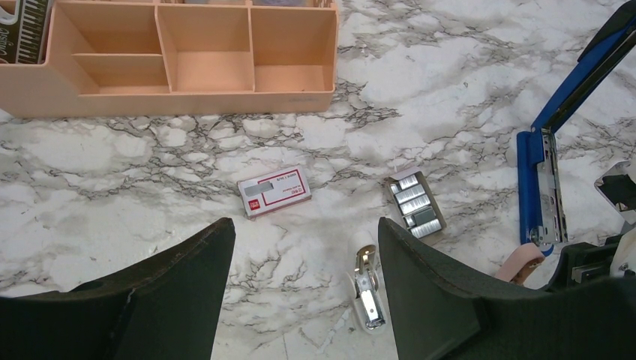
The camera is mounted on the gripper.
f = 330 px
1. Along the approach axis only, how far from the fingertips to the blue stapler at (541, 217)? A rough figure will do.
12 cm.
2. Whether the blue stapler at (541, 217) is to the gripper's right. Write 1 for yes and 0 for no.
1
